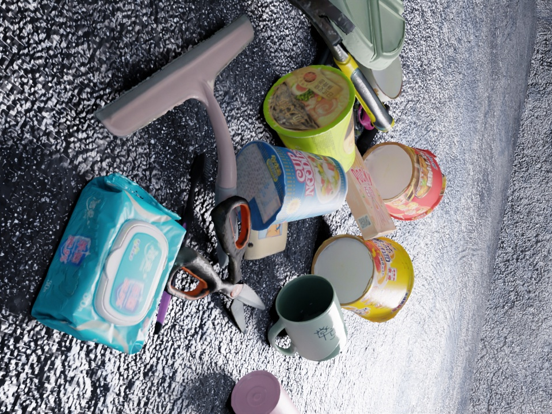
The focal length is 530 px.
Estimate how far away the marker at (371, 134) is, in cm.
95.0
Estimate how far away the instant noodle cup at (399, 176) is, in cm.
93.1
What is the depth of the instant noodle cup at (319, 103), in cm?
67.6
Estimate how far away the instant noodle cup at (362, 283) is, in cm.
81.7
